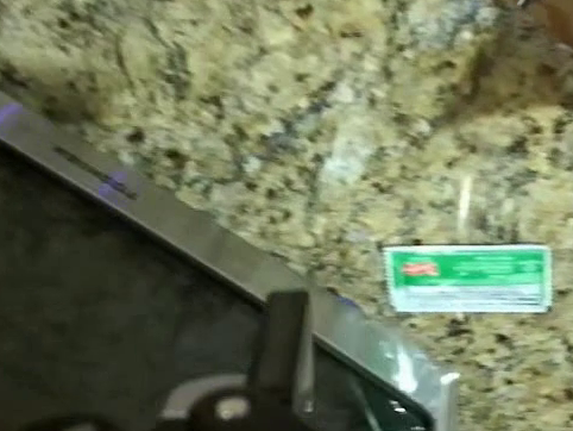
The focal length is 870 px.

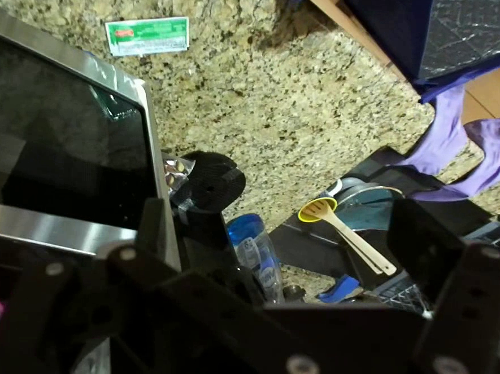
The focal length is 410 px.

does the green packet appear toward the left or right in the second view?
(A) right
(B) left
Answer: B
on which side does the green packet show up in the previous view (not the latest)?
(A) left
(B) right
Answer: B
